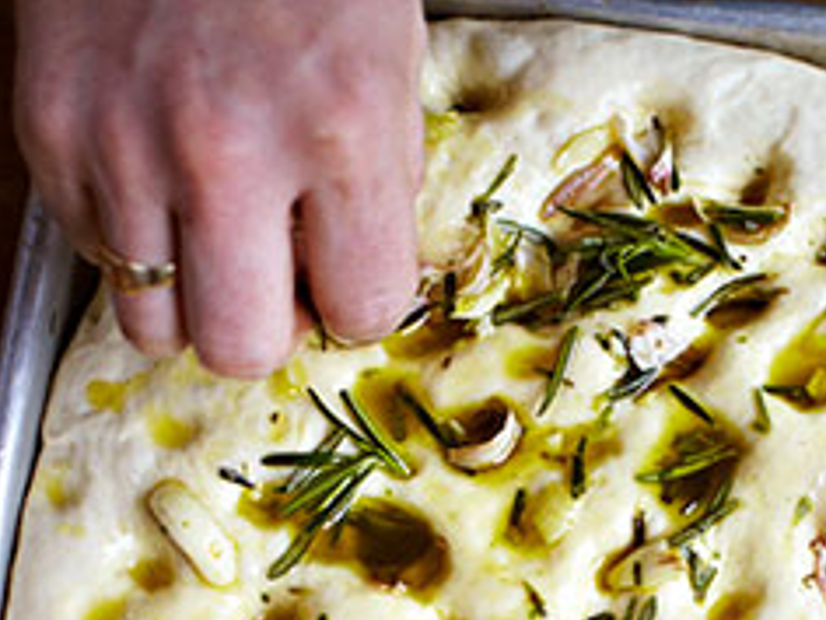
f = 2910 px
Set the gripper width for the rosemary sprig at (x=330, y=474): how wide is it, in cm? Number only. 2.3
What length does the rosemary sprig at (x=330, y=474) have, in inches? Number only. 1.8
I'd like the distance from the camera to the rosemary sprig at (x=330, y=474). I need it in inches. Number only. 28.1
